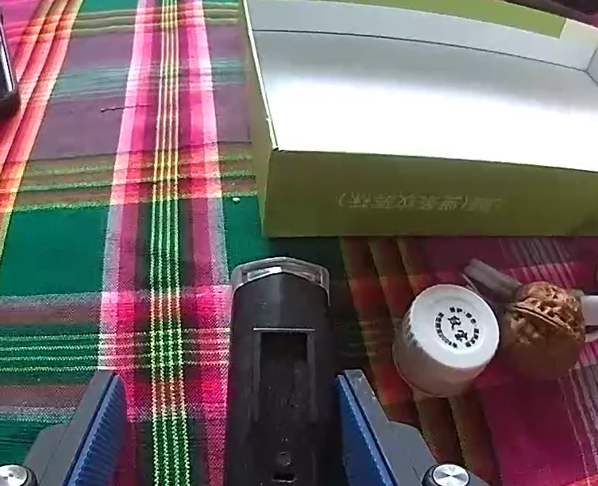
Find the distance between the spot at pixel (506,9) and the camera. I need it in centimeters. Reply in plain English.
Approximately 24.5 centimetres.
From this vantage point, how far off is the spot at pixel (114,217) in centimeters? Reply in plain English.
About 15.6 centimetres.
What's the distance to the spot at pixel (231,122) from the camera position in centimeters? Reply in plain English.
I'd say 19.2 centimetres.
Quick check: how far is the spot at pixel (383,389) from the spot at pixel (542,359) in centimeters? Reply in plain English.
It's about 4.8 centimetres.
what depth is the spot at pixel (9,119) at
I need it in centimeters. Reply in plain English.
I'd estimate 18.3 centimetres.
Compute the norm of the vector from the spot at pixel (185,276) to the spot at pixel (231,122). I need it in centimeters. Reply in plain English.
Approximately 7.6 centimetres.
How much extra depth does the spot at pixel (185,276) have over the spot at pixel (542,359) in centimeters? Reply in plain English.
Close to 2.0 centimetres.
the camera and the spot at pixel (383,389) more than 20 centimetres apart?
no
